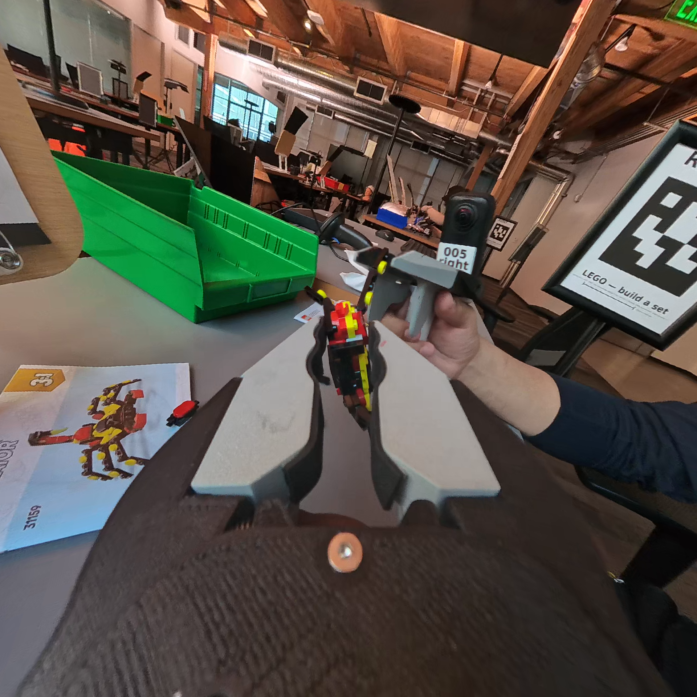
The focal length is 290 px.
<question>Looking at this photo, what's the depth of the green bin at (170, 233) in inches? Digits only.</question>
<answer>11.1</answer>
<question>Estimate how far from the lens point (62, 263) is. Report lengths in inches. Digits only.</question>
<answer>9.2</answer>
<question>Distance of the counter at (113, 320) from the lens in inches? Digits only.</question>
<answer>11.1</answer>
